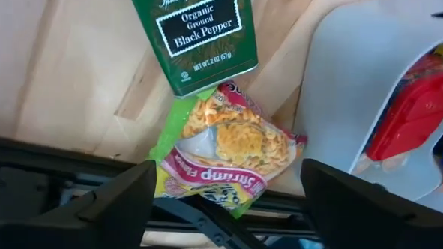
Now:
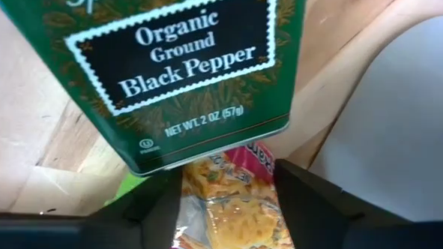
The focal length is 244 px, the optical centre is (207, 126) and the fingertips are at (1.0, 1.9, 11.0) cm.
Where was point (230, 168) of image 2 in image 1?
[229, 105]
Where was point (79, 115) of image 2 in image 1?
[141, 78]
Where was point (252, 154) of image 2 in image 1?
[241, 96]
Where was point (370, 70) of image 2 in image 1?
[312, 41]
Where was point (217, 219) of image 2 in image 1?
[224, 136]
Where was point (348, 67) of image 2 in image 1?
[299, 41]
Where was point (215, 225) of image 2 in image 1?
[223, 140]
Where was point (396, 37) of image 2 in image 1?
[323, 20]
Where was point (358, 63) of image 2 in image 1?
[304, 37]
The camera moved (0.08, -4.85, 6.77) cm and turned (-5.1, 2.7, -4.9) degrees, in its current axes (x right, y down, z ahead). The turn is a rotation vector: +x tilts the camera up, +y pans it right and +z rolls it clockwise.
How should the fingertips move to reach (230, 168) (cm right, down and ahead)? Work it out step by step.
Match in image 1: (229, 105)
Lens distortion: small
With the camera's turn undone = (229, 105) rotated by (5.1, -2.7, 4.9) degrees = (220, 85)
Disparity in y = 85 - 168 = -83 px
Pixels from centre = 85 - 126 = -41 px
Depth = (focal length · move down - pixels from centre · move ahead) / disparity = (244 · (-4.85) - (-41) · 6.77) / (-83) = (-1183.4 - (-277.57)) / (-83) = -905.83 / (-83) = 10.9 cm
Right of the camera = (x - centre x) · depth / focal length = (230 - 207) · 10.9 / 244 = 1.0 cm
Down from the camera = (y - centre y) · depth / focal length = (168 - 126) · 10.9 / 244 = 1.9 cm
From the fingertips = (right, down, depth) - fingertips = (1.0, 1.9, 10.9) - (1.0, 1.9, 11.0) = (0.0, 0.0, -0.1) cm
Between the fingers? yes
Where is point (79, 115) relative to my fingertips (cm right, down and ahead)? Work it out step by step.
Match in image 1: (141, 78)
Lens distortion: small
With the camera's turn undone = (141, 78) rotated by (5.1, -2.7, 4.9) degrees = (132, 48)
Disparity in y = 48 - 115 = -67 px
Pixels from centre = 48 - 126 = -78 px
Depth = (focal length · move down - pixels from centre · move ahead) / disparity = (244 · (-4.85) - (-78) · 6.77) / (-67) = (-1183.4 - (-528.06)) / (-67) = -655.34 / (-67) = 9.8 cm
Right of the camera = (x - centre x) · depth / focal length = (79 - 207) · 9.8 / 244 = -5.1 cm
Down from the camera = (y - centre y) · depth / focal length = (115 - 126) · 9.8 / 244 = -0.4 cm
From the fingertips = (right, down, depth) - fingertips = (-5.1, -0.4, 9.8) - (1.0, 1.9, 11.0) = (-6.1, -2.3, -1.2) cm
Between the fingers? no
